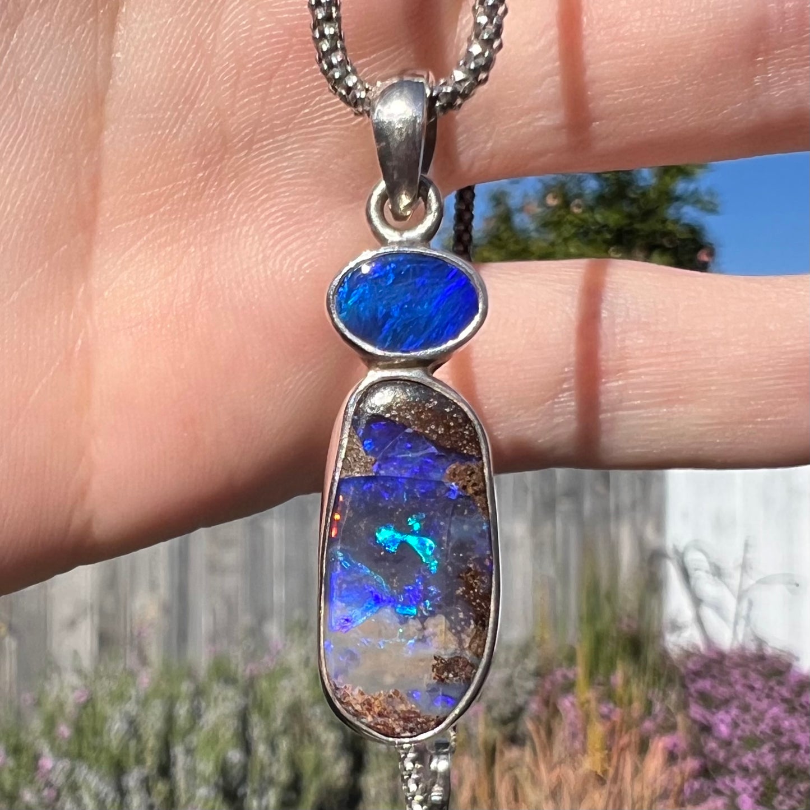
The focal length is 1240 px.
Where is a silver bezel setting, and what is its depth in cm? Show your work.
Pixel: (324, 544)
Opposite edges: (353, 262), (415, 742)
Size in pixels = sqrt((415 - 353)^2 + (742 - 262)^2) = 484 px
True size ≈ 3.7 cm
Distance = focal length * true size / size in pixels = 1240 * 3.7 / 484 = 9.5 cm
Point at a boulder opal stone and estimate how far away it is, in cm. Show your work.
Pixel: (407, 561)
Opposite edges: (399, 736), (414, 382)
Size in pixels = sqrt((414 - 399)^2 + (736 - 382)^2) = 354 px
True size ≈ 2.7 cm
Distance = focal length * true size / size in pixels = 1240 * 2.7 / 354 = 9.5 cm
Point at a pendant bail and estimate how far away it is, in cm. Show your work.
Pixel: (403, 138)
Opposite edges: (400, 221), (405, 75)
Size in pixels = sqrt((405 - 400)^2 + (221 - 75)^2) = 146 px
True size ≈ 1.2 cm
Distance = focal length * true size / size in pixels = 1240 * 1.2 / 146 = 10.2 cm
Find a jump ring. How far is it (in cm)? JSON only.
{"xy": [407, 232], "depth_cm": 10.0}
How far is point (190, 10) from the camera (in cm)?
10.7
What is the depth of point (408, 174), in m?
0.099
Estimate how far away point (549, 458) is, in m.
0.119
